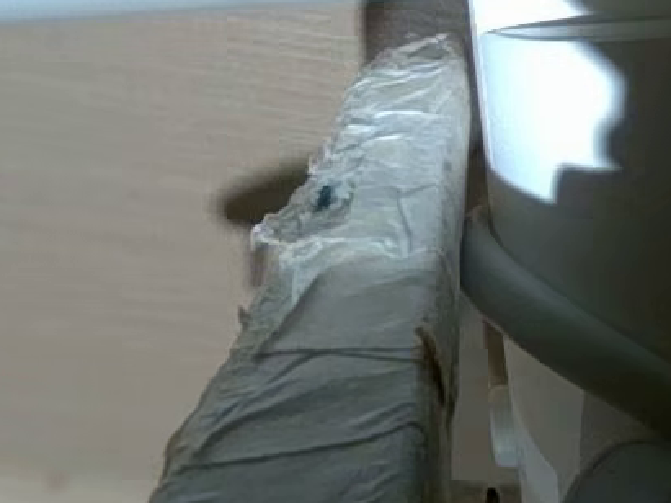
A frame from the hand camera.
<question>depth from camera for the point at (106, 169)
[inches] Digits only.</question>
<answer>8.4</answer>
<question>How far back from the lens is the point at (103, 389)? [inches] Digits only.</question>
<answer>9.6</answer>
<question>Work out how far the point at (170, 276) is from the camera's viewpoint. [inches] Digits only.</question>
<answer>8.9</answer>
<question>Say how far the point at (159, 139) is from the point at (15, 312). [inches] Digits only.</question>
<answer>2.1</answer>
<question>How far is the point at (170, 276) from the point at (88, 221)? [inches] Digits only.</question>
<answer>0.8</answer>
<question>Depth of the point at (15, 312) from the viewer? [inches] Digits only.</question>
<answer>9.3</answer>
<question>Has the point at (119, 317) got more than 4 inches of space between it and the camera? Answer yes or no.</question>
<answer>yes</answer>
